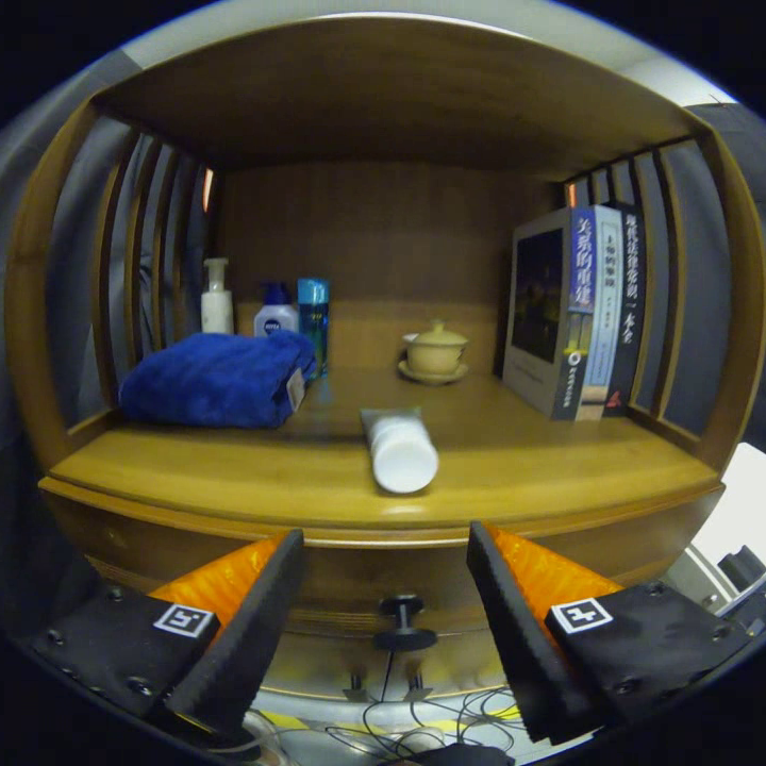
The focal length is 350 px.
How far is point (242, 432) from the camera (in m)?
0.277
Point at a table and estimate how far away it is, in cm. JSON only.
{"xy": [528, 479], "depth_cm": 21.8}
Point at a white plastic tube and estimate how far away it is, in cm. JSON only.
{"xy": [401, 449], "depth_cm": 19.1}
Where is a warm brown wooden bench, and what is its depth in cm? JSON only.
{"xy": [210, 479], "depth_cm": 20.6}
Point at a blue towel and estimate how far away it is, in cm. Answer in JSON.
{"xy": [216, 379], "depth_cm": 26.9}
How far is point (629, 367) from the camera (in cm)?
31.3
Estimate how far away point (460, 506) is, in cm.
19.0
